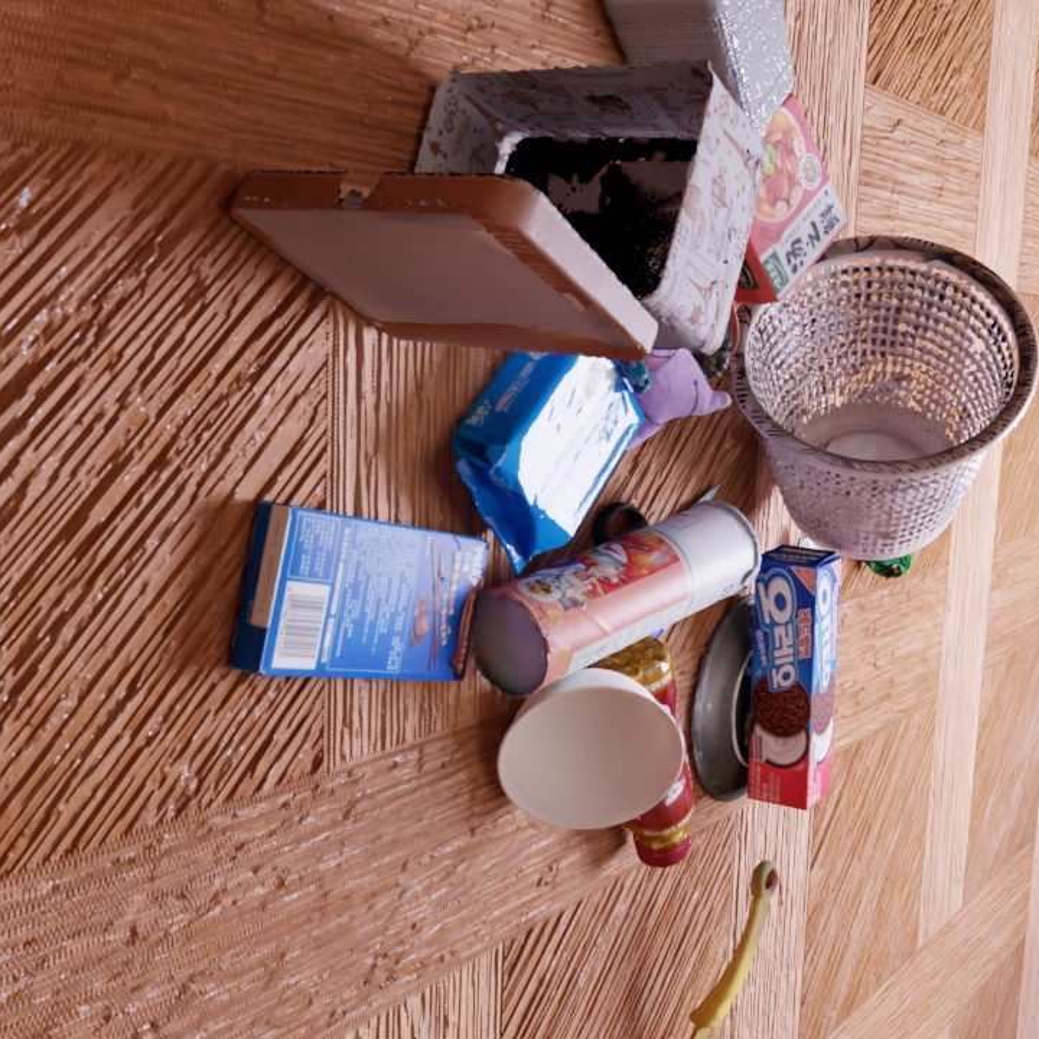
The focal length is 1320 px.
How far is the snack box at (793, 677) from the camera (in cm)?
107.8
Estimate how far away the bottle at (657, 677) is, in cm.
94.4
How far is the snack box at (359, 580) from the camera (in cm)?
71.2
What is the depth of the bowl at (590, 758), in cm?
85.8
